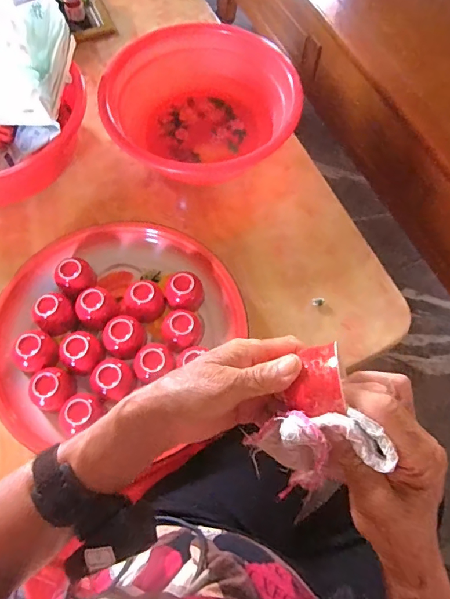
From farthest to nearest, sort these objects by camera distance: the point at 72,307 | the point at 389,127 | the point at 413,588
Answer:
the point at 389,127 > the point at 72,307 > the point at 413,588

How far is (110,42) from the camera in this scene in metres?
0.85

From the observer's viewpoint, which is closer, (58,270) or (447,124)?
(58,270)

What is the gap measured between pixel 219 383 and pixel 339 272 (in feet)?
1.38

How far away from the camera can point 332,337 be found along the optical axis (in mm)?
616

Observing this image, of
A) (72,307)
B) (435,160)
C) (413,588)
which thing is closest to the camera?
(413,588)

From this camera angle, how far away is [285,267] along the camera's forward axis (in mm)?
677

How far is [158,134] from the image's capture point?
0.74m

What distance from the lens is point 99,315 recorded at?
59.8 cm

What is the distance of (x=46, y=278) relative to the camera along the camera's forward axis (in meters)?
0.63

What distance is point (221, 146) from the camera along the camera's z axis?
29.24 inches

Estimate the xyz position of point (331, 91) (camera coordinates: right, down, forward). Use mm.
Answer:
(321, -626, 1323)

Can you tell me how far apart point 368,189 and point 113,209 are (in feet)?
3.02

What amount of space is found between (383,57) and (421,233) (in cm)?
50.3

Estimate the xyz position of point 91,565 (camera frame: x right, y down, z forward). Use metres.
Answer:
(-0.095, 0.191, 0.316)

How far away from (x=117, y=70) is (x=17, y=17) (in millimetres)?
156

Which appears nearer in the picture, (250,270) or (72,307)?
(72,307)

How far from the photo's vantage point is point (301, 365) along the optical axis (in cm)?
28.4

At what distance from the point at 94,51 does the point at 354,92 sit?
2.514ft

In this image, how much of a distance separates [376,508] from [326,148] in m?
1.35

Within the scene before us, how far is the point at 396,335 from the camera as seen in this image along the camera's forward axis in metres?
0.62

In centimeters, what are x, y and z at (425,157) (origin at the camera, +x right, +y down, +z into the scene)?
(49.1, -34.9, 107.9)
